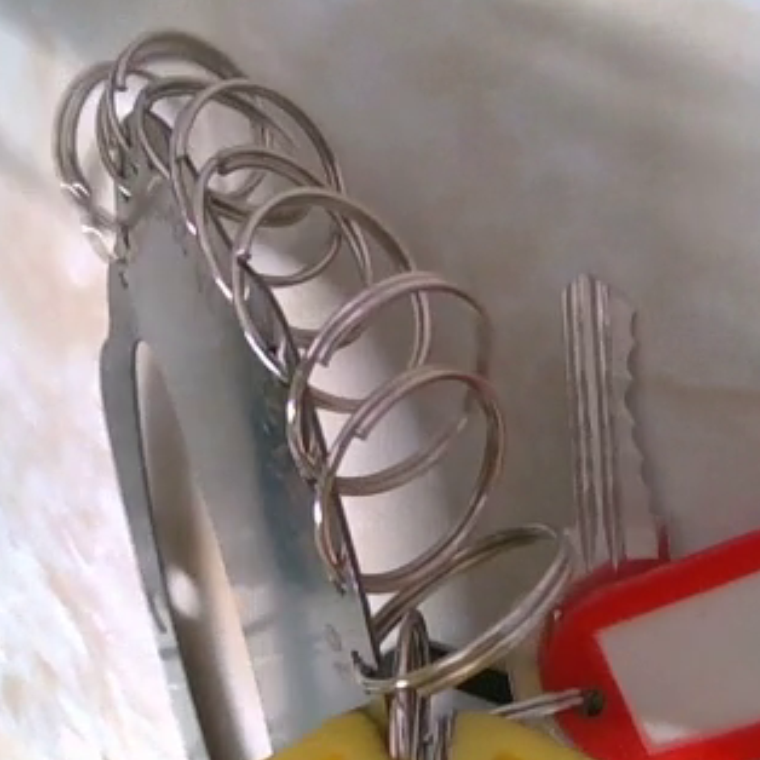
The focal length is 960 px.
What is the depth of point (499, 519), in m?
0.127
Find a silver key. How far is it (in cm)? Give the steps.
Pixel: (620, 526)
Opposite edges: (584, 276), (624, 559)
Apparent size = √((624 − 584)² + (559 − 276)²) = 286 px
Actual size ≈ 3.4 cm
Depth = focal length × actual size ÷ apparent size = 960 × 3.4 ÷ 286 = 11.4 cm
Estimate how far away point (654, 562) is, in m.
0.110
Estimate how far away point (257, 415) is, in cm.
11.4
